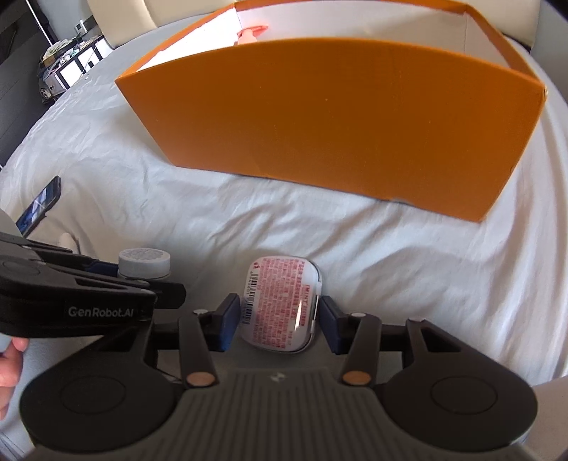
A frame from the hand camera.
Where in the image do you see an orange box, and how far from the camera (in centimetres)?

<330, 117>, 13.7cm

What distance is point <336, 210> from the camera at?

Point <336, 210> lies at roughly 19.1cm from the camera.

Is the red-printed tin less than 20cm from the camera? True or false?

true

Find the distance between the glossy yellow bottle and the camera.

I can't answer that: there isn't a glossy yellow bottle in the photo.

